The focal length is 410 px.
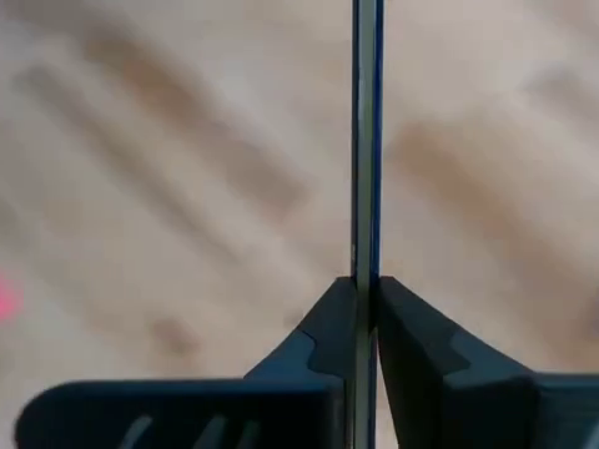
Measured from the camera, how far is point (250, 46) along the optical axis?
0.931ft

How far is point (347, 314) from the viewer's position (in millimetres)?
81

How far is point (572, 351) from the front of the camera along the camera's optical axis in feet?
0.79

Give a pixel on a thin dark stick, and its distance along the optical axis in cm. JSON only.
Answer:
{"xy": [367, 139], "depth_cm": 9.6}

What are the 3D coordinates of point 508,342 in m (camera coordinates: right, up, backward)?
(0.134, -0.076, -0.249)

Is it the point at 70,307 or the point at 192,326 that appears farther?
the point at 70,307

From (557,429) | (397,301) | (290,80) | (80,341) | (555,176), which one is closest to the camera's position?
(557,429)

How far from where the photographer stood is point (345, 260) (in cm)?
27.3

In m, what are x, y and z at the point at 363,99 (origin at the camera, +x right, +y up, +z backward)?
(0.015, 0.030, -0.094)

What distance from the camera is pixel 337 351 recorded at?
66 mm

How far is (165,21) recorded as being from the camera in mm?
298

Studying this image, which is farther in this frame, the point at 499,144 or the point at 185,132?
the point at 185,132

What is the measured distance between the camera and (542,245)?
0.795 feet

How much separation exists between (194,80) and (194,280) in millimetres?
143

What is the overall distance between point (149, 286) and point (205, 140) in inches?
4.55

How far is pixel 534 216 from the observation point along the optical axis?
0.797 ft

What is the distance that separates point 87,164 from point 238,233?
13.1 centimetres

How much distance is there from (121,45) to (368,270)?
292mm
